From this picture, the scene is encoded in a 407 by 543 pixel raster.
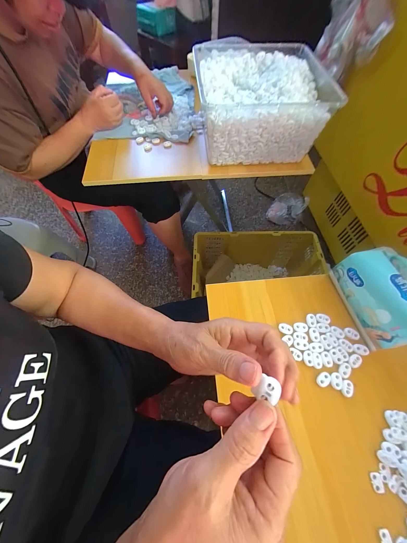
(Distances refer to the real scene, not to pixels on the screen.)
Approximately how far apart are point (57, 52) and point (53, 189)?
0.362m

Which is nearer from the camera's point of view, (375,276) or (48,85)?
(375,276)

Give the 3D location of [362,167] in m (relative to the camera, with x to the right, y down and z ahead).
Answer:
(0.766, -0.503, 0.962)

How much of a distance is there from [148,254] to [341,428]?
0.937m

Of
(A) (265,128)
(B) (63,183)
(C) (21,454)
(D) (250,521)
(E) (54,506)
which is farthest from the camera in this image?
(B) (63,183)

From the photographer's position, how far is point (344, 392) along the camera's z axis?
288mm

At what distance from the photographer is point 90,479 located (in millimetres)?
288

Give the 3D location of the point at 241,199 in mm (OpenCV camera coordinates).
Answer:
(224, -424, 1170)

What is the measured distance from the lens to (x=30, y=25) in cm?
41.4

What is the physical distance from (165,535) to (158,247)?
0.983 m

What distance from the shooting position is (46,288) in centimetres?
25.3

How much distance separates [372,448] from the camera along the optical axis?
26.3 cm

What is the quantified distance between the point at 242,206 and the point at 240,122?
76.3 cm

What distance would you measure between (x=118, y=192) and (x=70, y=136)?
0.184 meters

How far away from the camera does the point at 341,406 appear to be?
28.4 cm

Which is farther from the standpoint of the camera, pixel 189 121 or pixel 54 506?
pixel 189 121

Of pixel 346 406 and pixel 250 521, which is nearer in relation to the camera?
pixel 250 521

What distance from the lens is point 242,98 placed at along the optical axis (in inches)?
18.24

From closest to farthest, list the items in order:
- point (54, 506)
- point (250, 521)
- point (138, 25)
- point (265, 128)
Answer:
point (250, 521)
point (54, 506)
point (265, 128)
point (138, 25)

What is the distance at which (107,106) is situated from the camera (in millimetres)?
538

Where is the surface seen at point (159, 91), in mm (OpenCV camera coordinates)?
(-122, -498, 553)

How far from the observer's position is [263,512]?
0.124 m

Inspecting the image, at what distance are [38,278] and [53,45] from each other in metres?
0.688
